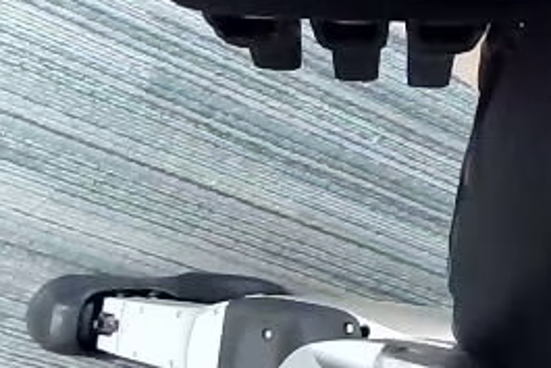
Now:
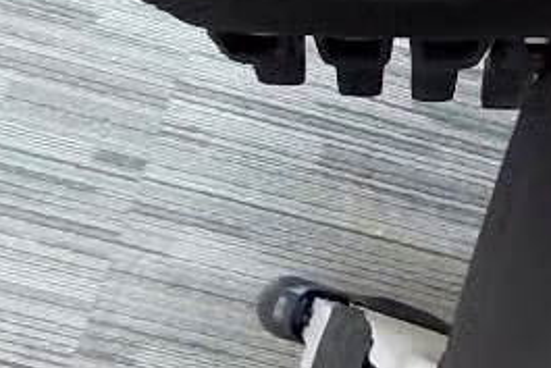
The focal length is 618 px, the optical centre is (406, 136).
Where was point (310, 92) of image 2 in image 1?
[147, 0]
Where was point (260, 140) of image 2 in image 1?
[70, 48]
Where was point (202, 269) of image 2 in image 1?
out of view
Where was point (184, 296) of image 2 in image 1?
out of view
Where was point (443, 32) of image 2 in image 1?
on the gripper
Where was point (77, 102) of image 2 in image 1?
out of view
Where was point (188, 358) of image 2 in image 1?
out of view
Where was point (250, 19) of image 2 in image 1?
on the gripper
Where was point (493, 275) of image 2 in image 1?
on the gripper
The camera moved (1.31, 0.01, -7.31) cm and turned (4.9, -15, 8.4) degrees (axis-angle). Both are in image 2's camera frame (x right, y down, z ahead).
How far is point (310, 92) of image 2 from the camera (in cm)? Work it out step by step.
In image 1: (147, 0)
Lens distortion: small
Without the rotation = (147, 0) rotated by (-4.9, 15, -8.4) degrees = (312, 87)
Shift in y = 87 - 92 = -5 px, too small to triangulate
Estimated depth ≈ 61.0 cm
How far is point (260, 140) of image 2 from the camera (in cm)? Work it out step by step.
In image 1: (70, 48)
Lens distortion: small
Without the rotation = (70, 48) rotated by (-4.9, 15, -8.4) degrees = (254, 141)
Shift in x = 254 - 260 = -6 px, too small to triangulate
Estimated depth ≈ 59.7 cm
